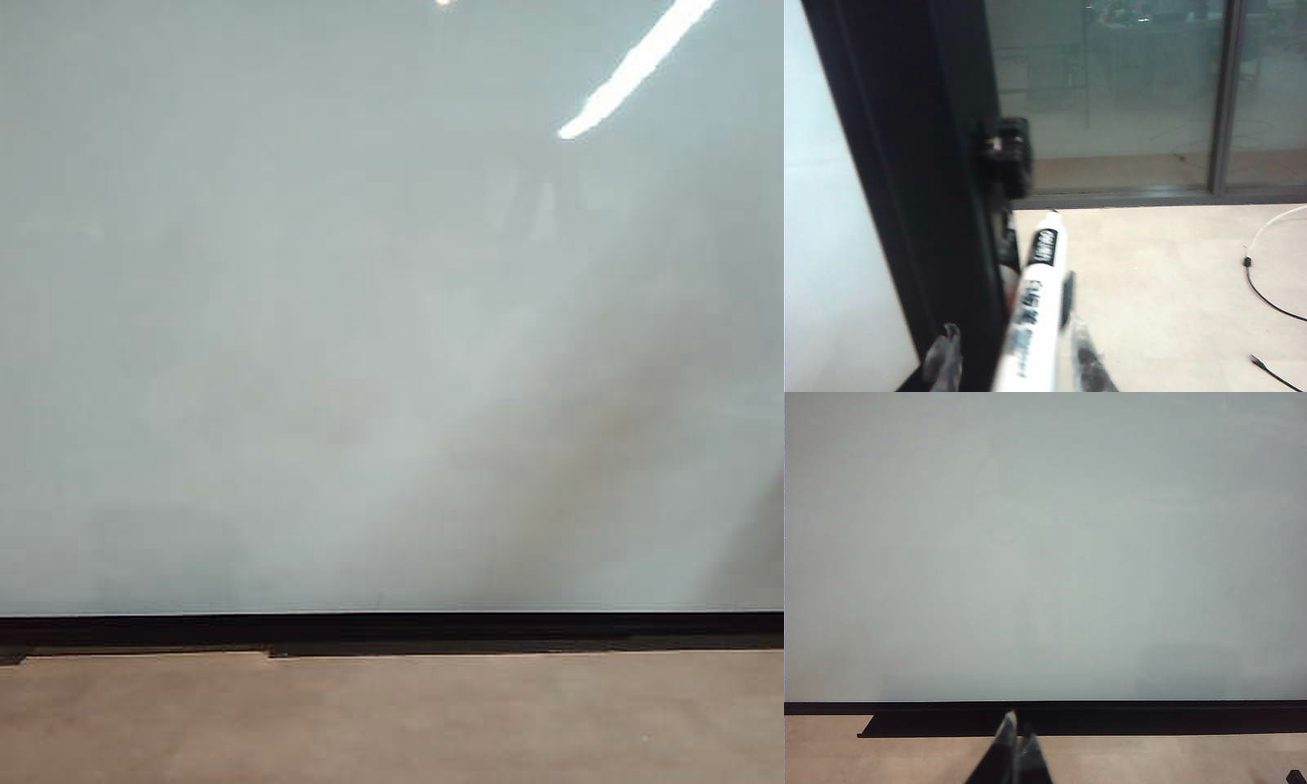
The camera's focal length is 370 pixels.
- How far is the pen at pixel (1033, 311) from the end of the gripper fingers, in millimetres? A rough figure will do.
- 12 millimetres
